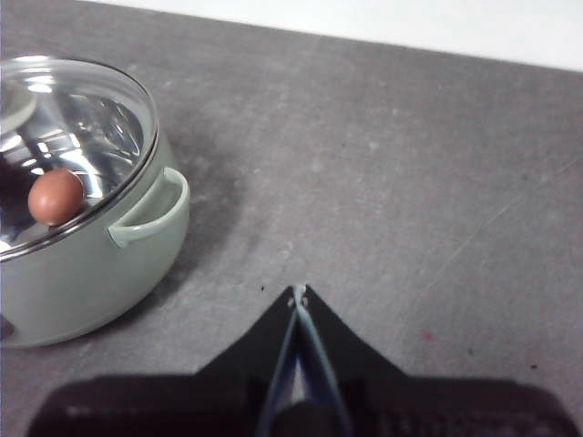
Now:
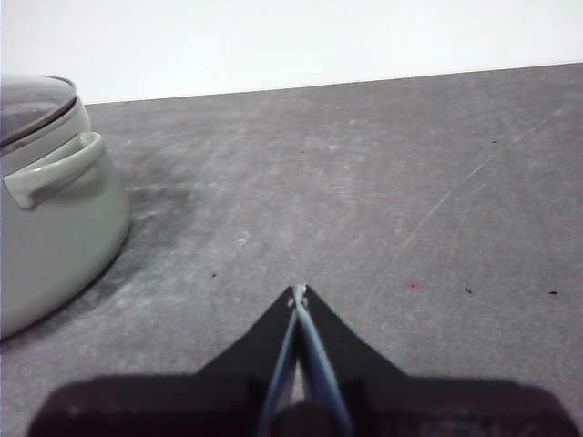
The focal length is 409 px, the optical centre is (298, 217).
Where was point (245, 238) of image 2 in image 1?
[289, 251]
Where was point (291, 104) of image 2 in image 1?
[334, 65]
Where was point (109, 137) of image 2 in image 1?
[147, 71]
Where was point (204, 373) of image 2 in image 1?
on the gripper
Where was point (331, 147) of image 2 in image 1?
[371, 146]
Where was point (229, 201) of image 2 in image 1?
[273, 199]
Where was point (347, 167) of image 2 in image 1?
[385, 179]
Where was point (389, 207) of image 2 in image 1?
[418, 241]
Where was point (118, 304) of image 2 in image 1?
[183, 304]
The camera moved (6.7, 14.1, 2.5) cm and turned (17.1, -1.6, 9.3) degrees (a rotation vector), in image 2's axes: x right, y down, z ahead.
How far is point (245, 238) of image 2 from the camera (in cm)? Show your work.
In image 1: (289, 251)
Lens distortion: small
Corrected for the turn = (289, 251) rotated by (-17.1, 1.6, -9.3) degrees = (317, 381)
Parallax in y = 381 - 238 = 143 px
Pixels from centre = 381 - 217 = 164 px
Depth = (focal length * move down - pixels from centre * move ahead) / parallax = (409 * 14.1 - 164 * 2.5) / 143 = (5766.9 - 410) / 143 = 5356.9 / 143 = 37.5 cm
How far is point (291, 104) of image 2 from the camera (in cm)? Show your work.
In image 1: (334, 65)
Lens distortion: small
Corrected for the turn = (334, 65) rotated by (-17.1, 1.6, -9.3) degrees = (329, 188)
Parallax in y = 188 - 104 = 84 px
Pixels from centre = 188 - 217 = -29 px
Depth = (focal length * move down - pixels from centre * move ahead) / parallax = (409 * 14.1 - (-29) * 2.5) / 84 = (5766.9 - (-72.5)) / 84 = 5839.4 / 84 = 69.5 cm
